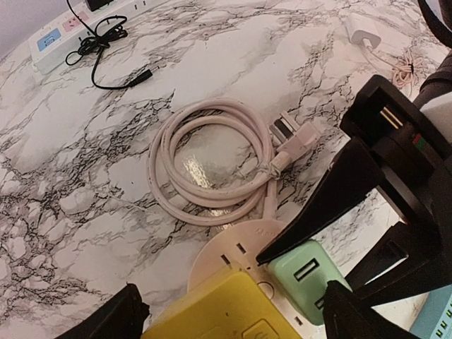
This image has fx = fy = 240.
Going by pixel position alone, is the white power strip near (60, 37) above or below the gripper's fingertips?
above

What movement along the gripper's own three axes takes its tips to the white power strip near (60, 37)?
left 21.5 cm, up 15.5 cm and forward 20.2 cm

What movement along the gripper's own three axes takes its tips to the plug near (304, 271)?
right 3.2 cm, up 0.7 cm and forward 0.8 cm

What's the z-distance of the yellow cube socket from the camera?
about 8.7 cm

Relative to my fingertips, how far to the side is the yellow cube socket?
left 0.2 cm

